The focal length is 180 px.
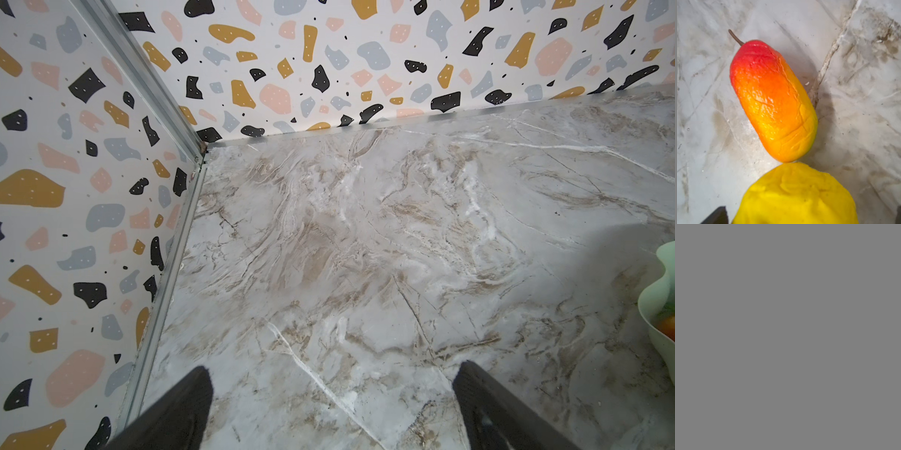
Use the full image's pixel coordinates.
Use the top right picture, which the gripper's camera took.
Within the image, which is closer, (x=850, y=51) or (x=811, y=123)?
(x=811, y=123)

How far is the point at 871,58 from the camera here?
13.2cm

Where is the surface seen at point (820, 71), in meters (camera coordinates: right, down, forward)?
(0.026, -0.030, 0.142)

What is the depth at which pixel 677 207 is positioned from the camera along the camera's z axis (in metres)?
0.163

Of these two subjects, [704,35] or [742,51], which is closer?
[742,51]

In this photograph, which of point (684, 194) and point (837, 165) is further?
point (684, 194)

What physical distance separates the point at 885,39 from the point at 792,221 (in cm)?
13.1

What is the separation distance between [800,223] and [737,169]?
9.1 cm

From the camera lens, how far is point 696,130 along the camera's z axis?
0.167 metres

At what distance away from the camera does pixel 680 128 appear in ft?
0.564

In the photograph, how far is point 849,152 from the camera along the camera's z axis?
129 millimetres

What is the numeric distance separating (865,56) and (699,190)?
0.547 ft

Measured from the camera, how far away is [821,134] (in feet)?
0.448

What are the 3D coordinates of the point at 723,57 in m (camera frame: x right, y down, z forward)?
(-0.056, -0.045, 0.169)

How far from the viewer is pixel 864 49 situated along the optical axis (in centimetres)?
13.4

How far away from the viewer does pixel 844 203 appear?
8.6 centimetres

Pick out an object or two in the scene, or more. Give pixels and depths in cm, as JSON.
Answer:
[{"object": "yellow fruit", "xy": [795, 218], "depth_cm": 7.4}]

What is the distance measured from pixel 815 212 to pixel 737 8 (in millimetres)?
169
